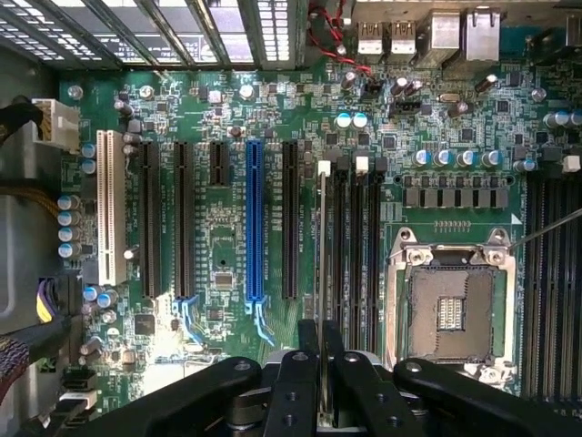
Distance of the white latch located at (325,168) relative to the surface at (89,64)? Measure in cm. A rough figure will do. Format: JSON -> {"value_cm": 14}
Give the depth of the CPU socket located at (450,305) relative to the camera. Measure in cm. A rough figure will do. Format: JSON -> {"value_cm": 21}
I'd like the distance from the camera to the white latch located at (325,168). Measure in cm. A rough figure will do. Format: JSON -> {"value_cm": 19}
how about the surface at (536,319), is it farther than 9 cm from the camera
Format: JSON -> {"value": true}
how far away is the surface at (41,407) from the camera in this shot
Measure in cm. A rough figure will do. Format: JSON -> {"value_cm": 21}
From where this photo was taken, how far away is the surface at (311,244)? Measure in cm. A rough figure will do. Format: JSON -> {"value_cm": 21}
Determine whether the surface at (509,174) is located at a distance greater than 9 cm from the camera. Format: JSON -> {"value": true}
